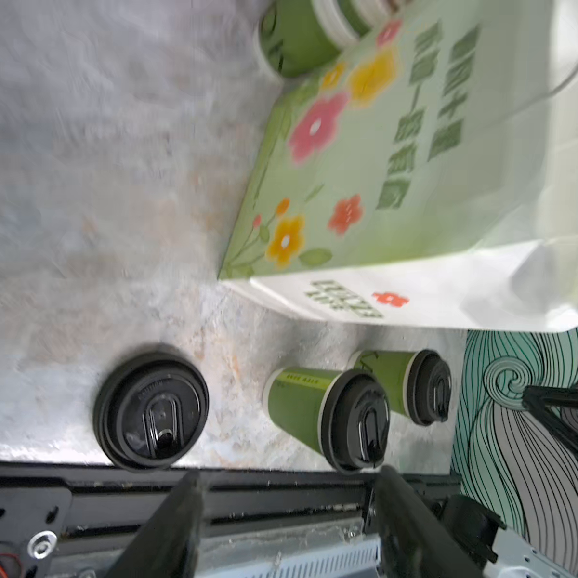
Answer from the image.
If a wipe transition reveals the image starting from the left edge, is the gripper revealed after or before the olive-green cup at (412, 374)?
Before.
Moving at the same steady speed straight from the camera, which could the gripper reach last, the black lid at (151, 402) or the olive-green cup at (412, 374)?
The olive-green cup.
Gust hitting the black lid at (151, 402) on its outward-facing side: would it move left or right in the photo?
Right.
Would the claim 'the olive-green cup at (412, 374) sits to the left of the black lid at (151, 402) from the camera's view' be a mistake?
Yes.
